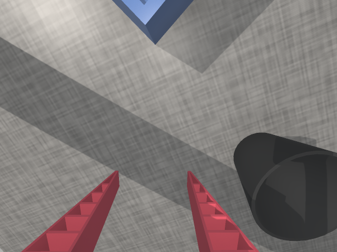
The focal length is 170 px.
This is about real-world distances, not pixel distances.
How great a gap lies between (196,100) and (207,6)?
0.10 metres

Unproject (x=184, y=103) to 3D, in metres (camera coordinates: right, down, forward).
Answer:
(0.018, -0.027, 0.199)

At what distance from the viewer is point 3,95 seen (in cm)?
19.8

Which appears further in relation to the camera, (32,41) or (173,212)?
(173,212)

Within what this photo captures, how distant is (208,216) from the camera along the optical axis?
0.10 metres

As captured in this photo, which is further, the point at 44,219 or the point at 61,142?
the point at 44,219

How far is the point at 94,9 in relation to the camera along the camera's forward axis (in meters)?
0.17

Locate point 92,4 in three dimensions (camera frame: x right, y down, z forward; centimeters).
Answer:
(-7.7, -12.3, 17.1)

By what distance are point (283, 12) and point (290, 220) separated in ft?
0.68

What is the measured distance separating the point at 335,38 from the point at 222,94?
127 millimetres

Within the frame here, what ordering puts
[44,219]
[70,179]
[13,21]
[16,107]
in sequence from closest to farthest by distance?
[13,21], [16,107], [70,179], [44,219]

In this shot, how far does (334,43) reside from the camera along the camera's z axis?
0.585 feet

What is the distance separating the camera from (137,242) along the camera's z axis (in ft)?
0.86

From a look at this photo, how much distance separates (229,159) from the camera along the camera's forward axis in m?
0.22

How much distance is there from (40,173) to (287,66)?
0.33 m

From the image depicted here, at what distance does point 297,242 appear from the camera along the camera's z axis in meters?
0.26

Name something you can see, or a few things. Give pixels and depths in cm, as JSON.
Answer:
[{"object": "cup", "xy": [290, 188], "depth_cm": 19.2}]

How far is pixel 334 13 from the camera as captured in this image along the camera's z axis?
17.0 centimetres
